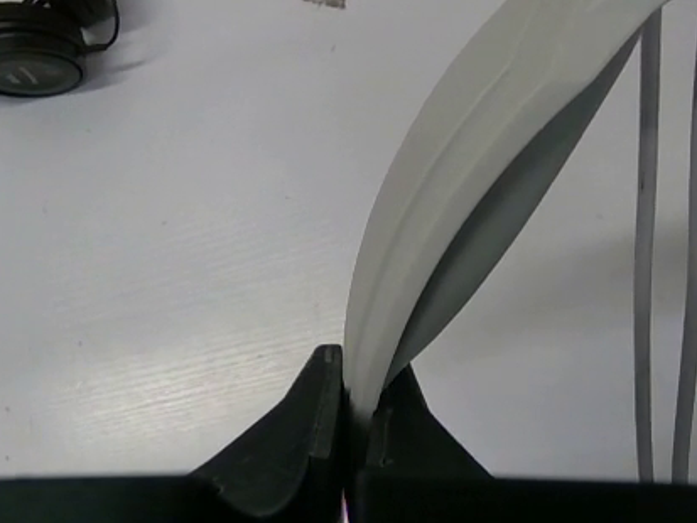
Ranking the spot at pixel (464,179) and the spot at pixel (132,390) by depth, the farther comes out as the spot at pixel (132,390).
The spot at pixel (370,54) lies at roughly 43.8 cm from the camera.
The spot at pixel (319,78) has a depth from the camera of 43.8 cm.
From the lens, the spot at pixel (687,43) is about 42.3 cm away.
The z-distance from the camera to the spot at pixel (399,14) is 44.2 cm.
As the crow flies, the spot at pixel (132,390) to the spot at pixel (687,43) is 41.7 cm.
